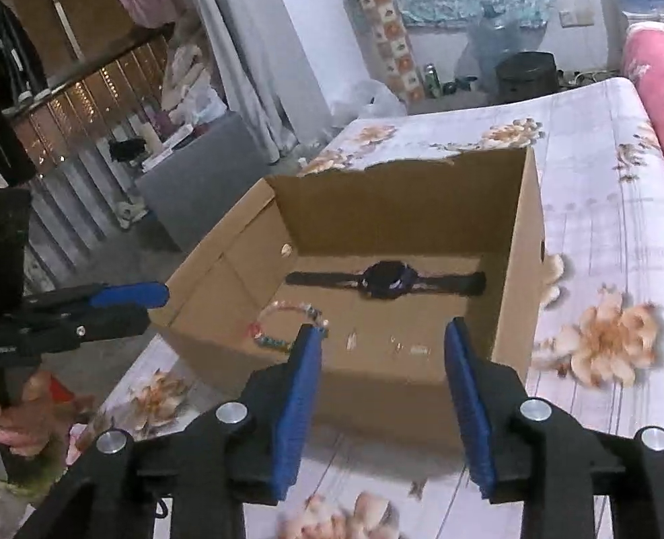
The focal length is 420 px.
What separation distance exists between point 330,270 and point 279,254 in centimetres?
6.7

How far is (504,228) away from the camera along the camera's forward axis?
1.178 ft

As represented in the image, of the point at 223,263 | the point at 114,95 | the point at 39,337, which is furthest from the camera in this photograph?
the point at 114,95

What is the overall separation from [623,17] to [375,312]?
6.153ft

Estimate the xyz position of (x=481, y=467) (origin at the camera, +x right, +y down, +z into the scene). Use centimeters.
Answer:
(2.8, 3.9, 7.0)

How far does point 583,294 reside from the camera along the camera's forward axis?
0.970ft

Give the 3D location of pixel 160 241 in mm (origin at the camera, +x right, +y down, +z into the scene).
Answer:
(-879, -128, 1989)

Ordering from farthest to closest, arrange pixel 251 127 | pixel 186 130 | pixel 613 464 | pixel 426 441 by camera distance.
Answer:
pixel 251 127, pixel 186 130, pixel 426 441, pixel 613 464

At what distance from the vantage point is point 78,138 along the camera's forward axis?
7.315 ft

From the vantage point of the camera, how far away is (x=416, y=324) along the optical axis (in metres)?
0.36

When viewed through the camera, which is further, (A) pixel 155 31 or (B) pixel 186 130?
(A) pixel 155 31

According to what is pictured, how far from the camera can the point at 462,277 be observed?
0.37 m

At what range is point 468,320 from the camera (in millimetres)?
338

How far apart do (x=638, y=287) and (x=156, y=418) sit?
476 millimetres

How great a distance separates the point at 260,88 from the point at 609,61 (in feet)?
5.87

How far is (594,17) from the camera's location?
1.40 m

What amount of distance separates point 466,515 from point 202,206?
1693 millimetres

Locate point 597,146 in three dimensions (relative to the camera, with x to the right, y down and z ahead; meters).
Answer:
(0.325, -0.148, 0.419)

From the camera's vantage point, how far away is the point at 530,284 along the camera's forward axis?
10.60 inches

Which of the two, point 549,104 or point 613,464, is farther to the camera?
point 549,104

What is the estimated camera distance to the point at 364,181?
0.40 metres

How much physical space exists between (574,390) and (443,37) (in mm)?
2133

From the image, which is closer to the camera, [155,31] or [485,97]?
[485,97]
